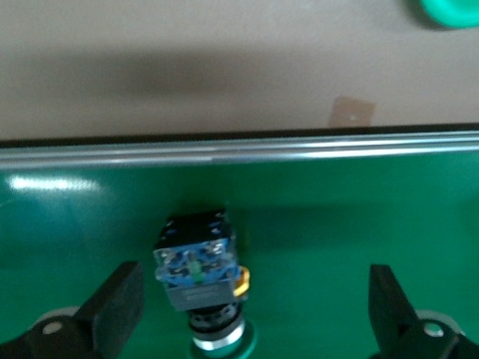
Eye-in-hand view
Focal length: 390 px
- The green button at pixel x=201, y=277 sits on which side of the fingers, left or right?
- Left.
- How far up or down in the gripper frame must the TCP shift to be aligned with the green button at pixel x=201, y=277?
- Down 1.6 centimeters.
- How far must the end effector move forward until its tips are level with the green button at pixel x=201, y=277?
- ~3.0 centimeters.
